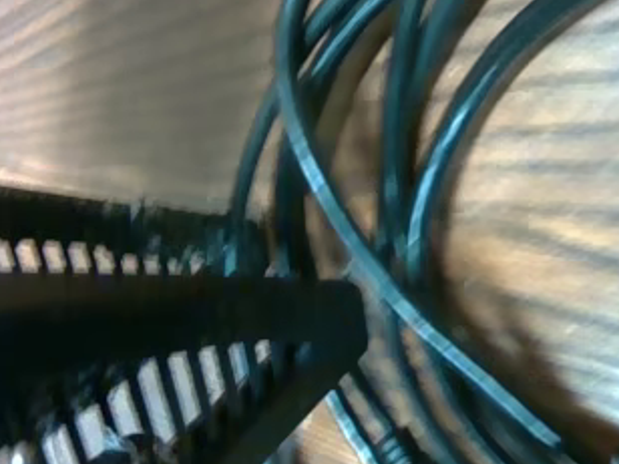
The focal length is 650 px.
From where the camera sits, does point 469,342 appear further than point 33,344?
Yes

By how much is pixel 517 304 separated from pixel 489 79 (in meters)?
0.04

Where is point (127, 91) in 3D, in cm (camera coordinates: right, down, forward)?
(-5.0, -4.0, 19.1)

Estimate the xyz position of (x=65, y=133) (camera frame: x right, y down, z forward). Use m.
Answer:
(-0.078, -0.032, 0.224)

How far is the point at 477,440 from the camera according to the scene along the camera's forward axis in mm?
124

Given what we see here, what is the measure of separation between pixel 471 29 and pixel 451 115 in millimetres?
15

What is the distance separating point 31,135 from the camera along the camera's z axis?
9.57 inches

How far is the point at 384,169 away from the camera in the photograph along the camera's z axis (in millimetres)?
123

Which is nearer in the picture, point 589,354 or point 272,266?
point 589,354

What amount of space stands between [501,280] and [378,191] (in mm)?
29

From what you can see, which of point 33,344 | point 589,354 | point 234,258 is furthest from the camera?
point 234,258

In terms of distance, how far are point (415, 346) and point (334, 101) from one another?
2.16 inches

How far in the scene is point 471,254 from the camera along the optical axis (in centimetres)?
12.2

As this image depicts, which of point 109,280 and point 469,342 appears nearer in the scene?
point 109,280

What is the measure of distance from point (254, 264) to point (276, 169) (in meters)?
0.02

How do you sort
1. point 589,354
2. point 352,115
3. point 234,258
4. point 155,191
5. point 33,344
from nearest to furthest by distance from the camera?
point 33,344 < point 589,354 < point 352,115 < point 234,258 < point 155,191

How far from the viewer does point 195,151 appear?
17.6cm

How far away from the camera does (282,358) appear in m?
0.12

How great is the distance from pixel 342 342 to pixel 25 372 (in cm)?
5.4

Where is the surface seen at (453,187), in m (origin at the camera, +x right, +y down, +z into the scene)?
(0.027, -0.008, 0.121)

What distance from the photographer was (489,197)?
0.12 metres

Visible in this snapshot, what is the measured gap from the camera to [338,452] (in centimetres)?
16.7

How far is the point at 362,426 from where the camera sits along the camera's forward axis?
153 millimetres
